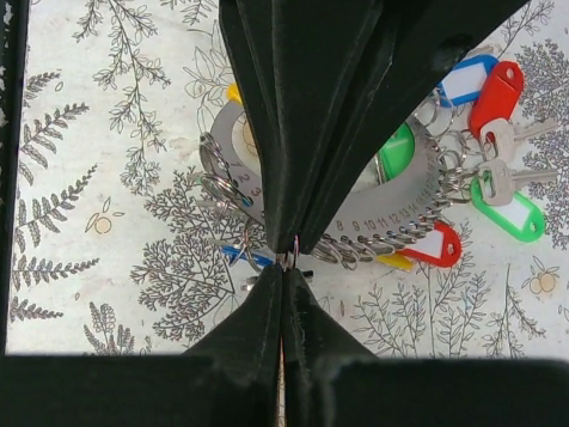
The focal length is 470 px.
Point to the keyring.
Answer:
[348, 250]

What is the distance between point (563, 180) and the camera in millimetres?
260

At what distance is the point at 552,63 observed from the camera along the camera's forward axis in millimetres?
268

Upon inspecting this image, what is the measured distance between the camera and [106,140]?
21.7 cm

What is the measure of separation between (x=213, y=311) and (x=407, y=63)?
0.155m

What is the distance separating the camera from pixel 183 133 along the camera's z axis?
0.734 feet

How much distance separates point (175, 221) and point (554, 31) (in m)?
0.240

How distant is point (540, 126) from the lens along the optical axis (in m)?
0.261

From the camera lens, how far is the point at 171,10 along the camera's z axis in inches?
9.04

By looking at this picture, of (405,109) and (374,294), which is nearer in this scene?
(405,109)

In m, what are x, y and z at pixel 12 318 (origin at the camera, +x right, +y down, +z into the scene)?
(-0.118, 0.046, 0.201)

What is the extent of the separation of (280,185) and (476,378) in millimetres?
95

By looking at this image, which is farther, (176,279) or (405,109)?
(176,279)

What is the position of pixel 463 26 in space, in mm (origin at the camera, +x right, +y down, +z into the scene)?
(33, -35, 87)

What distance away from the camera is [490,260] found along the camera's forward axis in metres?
0.246

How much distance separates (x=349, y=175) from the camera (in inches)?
4.76

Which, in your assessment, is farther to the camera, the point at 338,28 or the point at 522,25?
the point at 522,25

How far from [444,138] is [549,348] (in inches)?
4.96

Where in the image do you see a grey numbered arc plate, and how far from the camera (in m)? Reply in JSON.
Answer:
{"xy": [424, 209], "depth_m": 0.200}

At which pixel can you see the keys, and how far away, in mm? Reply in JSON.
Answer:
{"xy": [493, 183], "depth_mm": 249}
